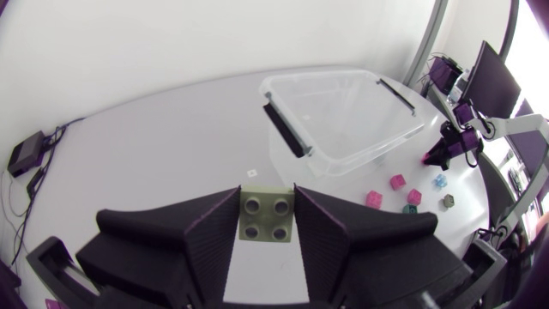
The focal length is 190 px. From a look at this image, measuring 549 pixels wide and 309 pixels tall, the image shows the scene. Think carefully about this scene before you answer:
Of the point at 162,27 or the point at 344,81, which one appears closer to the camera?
the point at 344,81

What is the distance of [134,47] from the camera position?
0.41m

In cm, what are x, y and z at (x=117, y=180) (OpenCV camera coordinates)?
(-32.7, 8.9, 32.7)

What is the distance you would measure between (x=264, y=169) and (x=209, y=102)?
0.26 meters

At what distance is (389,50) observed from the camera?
914 mm

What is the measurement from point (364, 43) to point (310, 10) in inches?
15.73

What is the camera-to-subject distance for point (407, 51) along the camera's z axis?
101.0 cm

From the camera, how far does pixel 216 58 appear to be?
22.54 inches

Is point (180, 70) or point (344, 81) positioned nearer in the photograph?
point (344, 81)

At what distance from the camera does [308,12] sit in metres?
0.57

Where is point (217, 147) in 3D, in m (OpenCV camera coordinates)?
(-0.109, 0.016, 0.424)

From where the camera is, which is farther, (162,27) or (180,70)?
(180,70)

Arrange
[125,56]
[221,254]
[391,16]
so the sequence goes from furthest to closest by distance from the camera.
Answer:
[391,16], [125,56], [221,254]

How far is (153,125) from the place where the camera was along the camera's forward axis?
446 millimetres

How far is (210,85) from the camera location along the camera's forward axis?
586 mm

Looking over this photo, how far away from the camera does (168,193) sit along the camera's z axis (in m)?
0.33

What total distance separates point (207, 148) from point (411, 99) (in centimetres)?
89.4

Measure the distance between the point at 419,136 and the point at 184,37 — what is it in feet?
2.73

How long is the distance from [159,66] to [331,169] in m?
0.55

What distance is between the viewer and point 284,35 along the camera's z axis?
0.61 meters

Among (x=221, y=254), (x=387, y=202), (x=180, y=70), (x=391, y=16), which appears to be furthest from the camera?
(x=391, y=16)

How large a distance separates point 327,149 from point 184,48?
1.600 feet

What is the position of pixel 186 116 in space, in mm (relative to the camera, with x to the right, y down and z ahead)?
(-211, -62, 480)
